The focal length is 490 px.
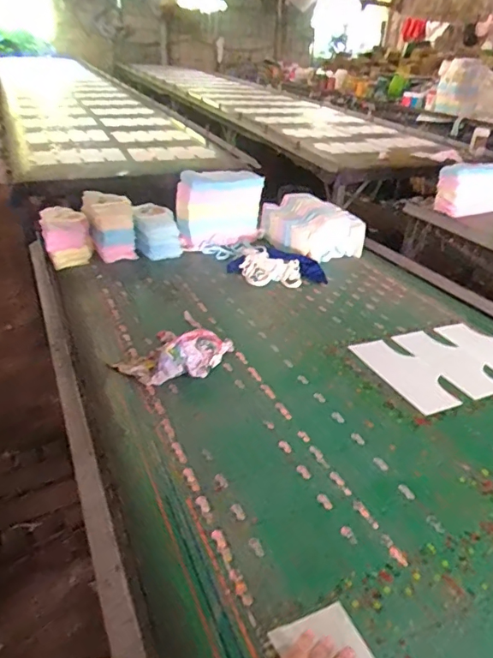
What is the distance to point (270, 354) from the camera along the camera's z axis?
1.27 metres

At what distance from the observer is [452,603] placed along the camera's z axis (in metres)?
0.71

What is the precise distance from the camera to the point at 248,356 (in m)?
1.24

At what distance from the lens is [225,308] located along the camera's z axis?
4.841 feet

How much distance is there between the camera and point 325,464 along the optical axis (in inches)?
36.80

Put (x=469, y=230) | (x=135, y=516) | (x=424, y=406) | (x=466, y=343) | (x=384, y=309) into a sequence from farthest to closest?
(x=469, y=230)
(x=384, y=309)
(x=466, y=343)
(x=424, y=406)
(x=135, y=516)

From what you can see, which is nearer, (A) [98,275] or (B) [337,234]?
(A) [98,275]

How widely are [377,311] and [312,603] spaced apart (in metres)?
0.95

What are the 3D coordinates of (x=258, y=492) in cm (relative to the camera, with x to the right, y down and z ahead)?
(2.2, 29.0, 86.9)

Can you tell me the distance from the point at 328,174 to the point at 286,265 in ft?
3.75

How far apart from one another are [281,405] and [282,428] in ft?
0.24

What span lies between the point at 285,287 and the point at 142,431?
759mm

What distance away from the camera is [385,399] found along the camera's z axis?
3.667 feet

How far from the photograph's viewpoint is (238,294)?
1.55m

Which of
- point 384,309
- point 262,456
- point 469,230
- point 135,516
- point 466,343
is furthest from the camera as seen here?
point 469,230

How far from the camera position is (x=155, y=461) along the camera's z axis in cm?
92.8

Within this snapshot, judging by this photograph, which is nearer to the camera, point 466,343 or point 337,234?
point 466,343

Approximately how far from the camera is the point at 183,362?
3.749ft

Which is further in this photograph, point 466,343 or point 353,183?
point 353,183

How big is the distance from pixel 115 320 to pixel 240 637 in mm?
922

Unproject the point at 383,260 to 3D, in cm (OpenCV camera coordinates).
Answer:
(51.3, -25.7, 183.7)

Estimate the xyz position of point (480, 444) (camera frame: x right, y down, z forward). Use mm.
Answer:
(478, 235, 999)

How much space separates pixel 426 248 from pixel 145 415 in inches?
66.89
